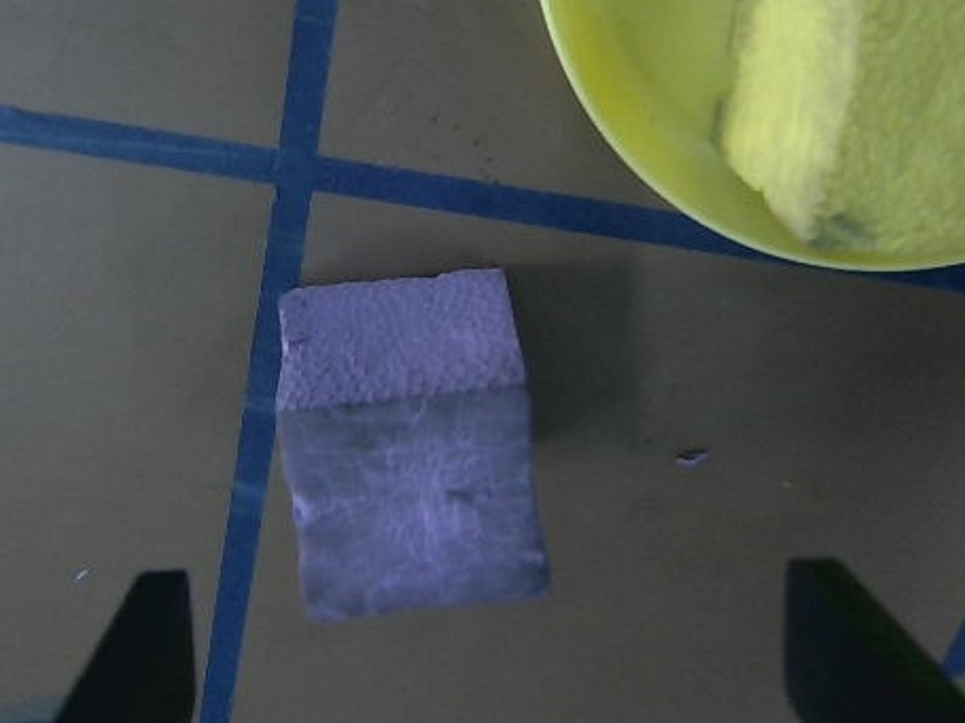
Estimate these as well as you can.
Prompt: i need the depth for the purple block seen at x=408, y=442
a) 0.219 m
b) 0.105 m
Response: a

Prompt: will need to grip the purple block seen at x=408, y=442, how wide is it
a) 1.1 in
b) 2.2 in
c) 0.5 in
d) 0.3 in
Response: b

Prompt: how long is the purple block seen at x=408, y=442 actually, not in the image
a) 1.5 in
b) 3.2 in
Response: b

